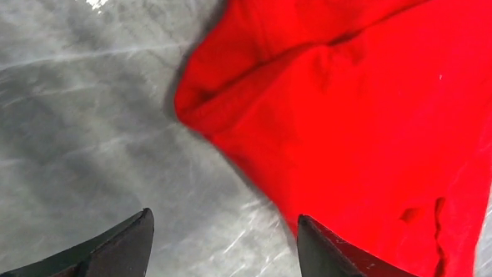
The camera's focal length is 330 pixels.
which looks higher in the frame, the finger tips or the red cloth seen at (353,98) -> the red cloth seen at (353,98)
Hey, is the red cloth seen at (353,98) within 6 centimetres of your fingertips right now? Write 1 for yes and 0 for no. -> 0
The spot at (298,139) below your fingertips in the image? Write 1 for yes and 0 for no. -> 0
